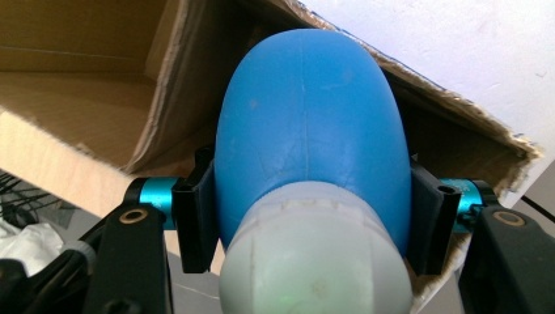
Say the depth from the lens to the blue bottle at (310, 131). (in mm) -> 79 mm.
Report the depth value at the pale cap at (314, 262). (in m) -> Estimated at 0.052 m.
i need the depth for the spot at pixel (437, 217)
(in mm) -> Close to 78 mm.
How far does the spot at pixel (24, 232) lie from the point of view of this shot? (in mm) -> Looks like 1247 mm.
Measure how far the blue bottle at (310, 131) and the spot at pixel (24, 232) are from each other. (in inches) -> The distance is about 65.4 in.
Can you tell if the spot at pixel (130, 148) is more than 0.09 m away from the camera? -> yes
